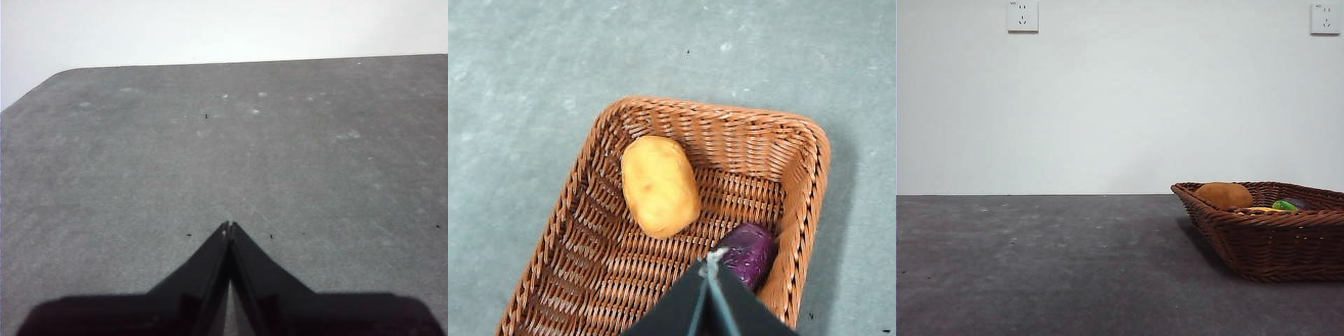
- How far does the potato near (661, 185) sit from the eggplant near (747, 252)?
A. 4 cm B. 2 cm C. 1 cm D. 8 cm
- D.
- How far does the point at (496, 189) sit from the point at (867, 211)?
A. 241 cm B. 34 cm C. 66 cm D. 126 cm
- B.
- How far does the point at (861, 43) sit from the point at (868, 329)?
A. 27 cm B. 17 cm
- A.
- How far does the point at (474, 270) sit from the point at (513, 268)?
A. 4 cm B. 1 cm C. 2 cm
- A.
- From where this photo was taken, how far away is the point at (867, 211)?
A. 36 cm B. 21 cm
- A.
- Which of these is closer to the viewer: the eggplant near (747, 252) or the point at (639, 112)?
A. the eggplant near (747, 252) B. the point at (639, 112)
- A.
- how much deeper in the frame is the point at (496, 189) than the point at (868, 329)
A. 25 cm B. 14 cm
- B.
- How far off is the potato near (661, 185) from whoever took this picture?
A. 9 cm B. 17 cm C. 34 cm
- C.
